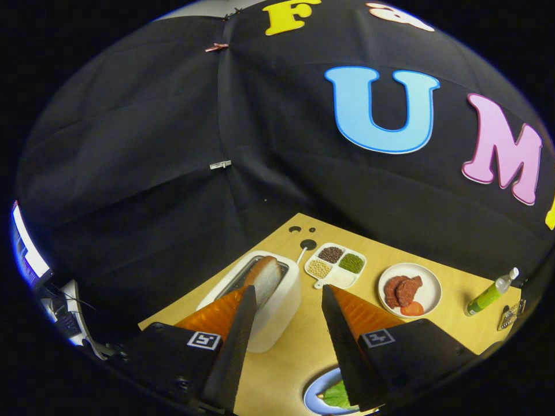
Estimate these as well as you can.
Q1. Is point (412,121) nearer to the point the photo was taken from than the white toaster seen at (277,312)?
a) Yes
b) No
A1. b

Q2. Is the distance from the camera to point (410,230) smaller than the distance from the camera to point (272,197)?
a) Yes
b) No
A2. a

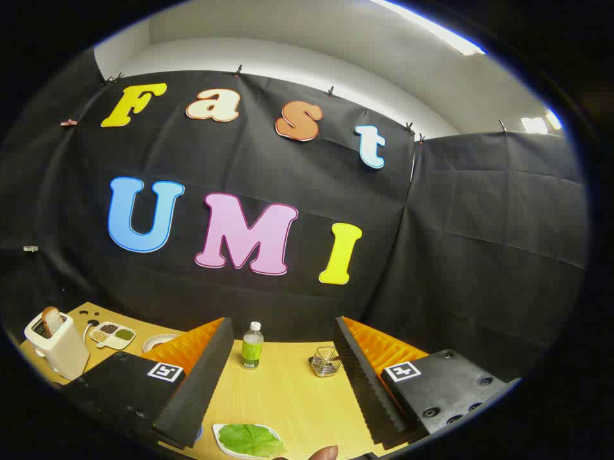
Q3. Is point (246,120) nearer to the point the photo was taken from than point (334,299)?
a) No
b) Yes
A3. b

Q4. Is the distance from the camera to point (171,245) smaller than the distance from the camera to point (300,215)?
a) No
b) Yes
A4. b

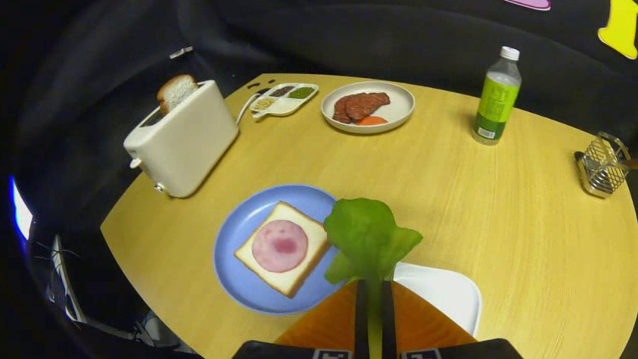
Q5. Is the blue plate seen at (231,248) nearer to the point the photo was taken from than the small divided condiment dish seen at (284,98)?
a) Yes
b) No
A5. a

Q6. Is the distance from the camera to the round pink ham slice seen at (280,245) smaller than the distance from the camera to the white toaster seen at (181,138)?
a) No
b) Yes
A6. b

